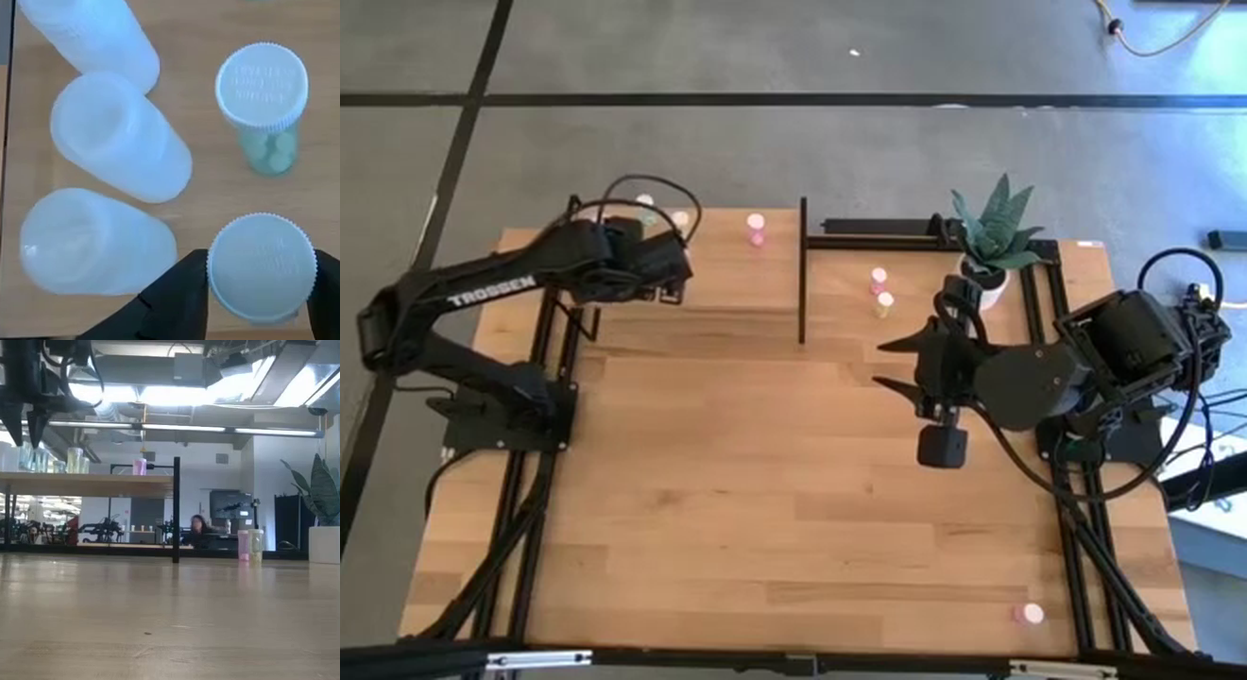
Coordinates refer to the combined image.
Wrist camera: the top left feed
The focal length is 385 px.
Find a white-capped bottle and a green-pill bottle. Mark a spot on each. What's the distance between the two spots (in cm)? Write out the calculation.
White-capped bottle: pixel (260, 266), depth ≈ 9.4 cm
Green-pill bottle: pixel (260, 102), depth ≈ 10.8 cm
Offset across the image ≈ 4.4 cm
Depth offset = 10.8 − 9.4 = 1.4 cm
Total distance = √(offset across the image² + depth offset²) = √(4.4² + 1.4²) = 4.6 cm
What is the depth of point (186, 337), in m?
0.079
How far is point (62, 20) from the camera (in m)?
0.129
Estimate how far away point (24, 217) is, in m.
0.185
